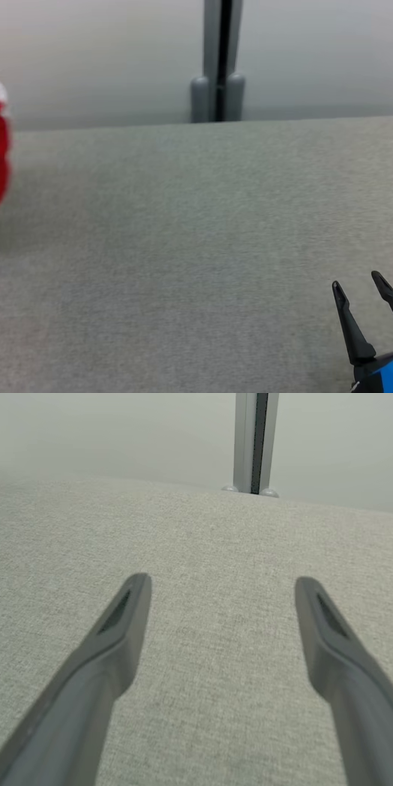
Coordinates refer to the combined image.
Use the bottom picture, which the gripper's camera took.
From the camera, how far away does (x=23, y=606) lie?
0.811 ft

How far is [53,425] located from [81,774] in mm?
817

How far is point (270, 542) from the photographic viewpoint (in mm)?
307

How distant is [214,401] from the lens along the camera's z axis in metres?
0.63

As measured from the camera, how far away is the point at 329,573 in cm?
27.0

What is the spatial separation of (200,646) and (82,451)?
67.6 cm

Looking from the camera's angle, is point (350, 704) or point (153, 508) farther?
point (153, 508)

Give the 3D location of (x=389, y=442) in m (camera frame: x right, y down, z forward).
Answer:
(0.327, -0.250, 0.581)

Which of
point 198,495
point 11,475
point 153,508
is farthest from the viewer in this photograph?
point 11,475

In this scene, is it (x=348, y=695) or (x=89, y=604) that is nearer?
(x=348, y=695)

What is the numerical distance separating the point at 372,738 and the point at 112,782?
0.13 metres

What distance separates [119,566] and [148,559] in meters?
0.02

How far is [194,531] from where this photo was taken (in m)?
0.32

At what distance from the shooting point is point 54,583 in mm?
266

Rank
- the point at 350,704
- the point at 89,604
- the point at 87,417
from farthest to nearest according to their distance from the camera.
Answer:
the point at 87,417
the point at 89,604
the point at 350,704

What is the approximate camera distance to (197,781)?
16.1cm

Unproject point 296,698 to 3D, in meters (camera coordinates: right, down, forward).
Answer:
(0.051, 0.055, 0.188)

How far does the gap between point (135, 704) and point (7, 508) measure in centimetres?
27.1

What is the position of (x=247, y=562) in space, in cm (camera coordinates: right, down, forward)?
(4.0, -2.1, 28.1)

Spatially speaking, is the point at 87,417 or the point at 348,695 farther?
the point at 87,417

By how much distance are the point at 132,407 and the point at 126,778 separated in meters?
0.67

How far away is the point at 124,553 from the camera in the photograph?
294 mm

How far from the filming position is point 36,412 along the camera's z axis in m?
0.74
